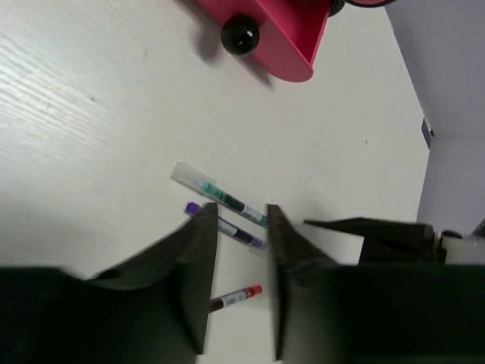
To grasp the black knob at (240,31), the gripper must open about 30 mm.
